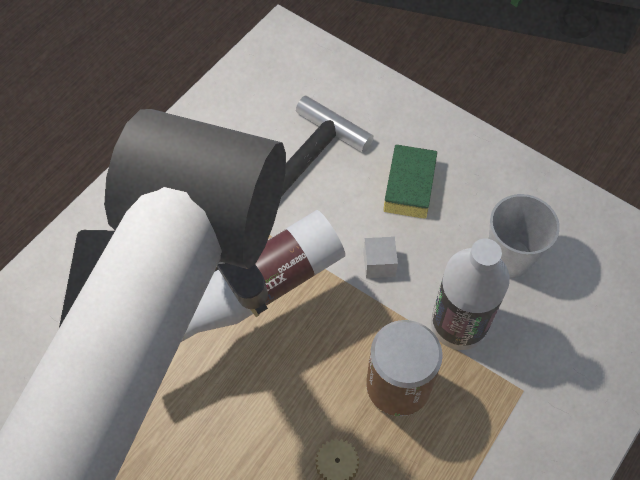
Q: Report the depth value at the can at (403, 367).
A: 830 millimetres
Q: From where this photo was taken, how far away is the gear at (334, 456)?
A: 876 millimetres
Q: Tell me how far into the scene the bottle at (470, 295) sits, measured from the camera.
A: 836 millimetres
Q: What distance is there between the can at (403, 367) and the gear at (334, 456)?
A: 132 millimetres
Q: Is the spot at (393, 190) more remote from the camera than the spot at (167, 344)? Write 1 for yes and 0 for no.
A: 1
Q: Determine whether the spot at (612, 97) is positioned farther from the camera than the spot at (483, 138). Write 1 for yes and 0 for no.
A: 1
